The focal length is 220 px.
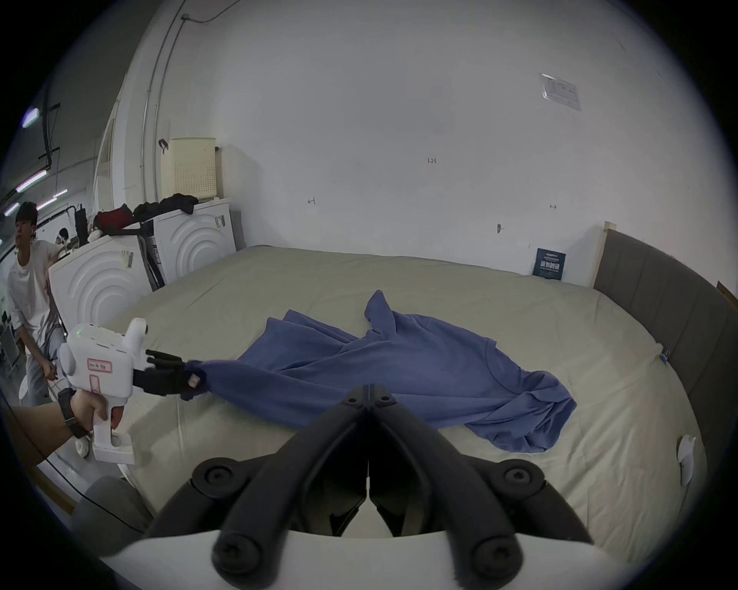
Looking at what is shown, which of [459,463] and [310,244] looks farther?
[310,244]

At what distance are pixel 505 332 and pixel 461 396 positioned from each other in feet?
0.811

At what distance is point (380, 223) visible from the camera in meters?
1.042

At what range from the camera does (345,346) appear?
40.4cm

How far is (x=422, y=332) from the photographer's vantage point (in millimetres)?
432

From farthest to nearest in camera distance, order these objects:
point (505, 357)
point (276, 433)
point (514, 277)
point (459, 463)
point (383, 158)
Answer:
point (383, 158) → point (514, 277) → point (505, 357) → point (276, 433) → point (459, 463)

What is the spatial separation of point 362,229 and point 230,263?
2.312ft

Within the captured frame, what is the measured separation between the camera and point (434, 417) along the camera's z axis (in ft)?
0.893

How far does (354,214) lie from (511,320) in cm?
86.9

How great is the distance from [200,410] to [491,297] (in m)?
0.790

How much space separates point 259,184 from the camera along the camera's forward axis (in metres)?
1.164

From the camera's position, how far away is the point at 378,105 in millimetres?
780

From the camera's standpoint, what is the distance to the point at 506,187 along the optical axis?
2.534 feet

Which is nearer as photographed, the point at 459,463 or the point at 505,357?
the point at 459,463

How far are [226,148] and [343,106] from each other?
0.950 metres

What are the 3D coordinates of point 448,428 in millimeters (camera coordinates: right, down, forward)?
(115, 193, 267)

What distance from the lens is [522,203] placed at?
775mm

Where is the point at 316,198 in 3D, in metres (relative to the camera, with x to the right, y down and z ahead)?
(-0.289, -0.527, 1.094)

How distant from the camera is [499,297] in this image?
617 mm

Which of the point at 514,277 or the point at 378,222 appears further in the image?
the point at 378,222

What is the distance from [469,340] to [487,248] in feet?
2.301

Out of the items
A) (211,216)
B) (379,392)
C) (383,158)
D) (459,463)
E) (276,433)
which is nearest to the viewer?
(459,463)

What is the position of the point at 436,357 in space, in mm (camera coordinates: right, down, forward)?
(123, 114, 381)
